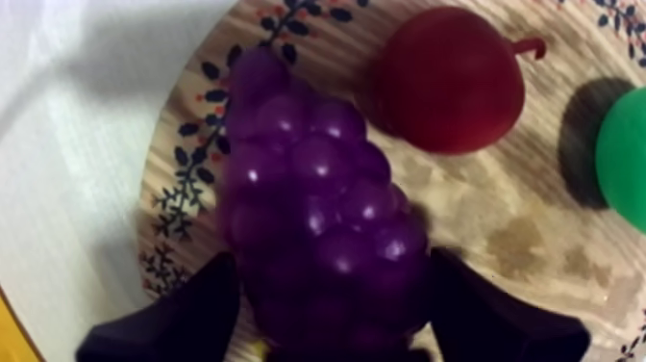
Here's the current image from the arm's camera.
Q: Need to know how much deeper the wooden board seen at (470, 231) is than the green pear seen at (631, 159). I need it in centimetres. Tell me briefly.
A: 4.9 cm.
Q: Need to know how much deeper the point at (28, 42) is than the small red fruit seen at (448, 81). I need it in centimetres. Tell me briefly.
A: 3.4 cm.
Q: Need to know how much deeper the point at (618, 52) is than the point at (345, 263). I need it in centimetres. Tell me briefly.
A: 3.2 cm.
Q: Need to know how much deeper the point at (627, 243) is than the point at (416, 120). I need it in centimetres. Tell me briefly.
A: 4.8 cm.
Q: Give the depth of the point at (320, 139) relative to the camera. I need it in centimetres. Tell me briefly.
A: About 10.1 cm from the camera.
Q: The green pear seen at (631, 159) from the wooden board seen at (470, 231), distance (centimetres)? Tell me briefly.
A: Roughly 7.9 cm in a straight line.
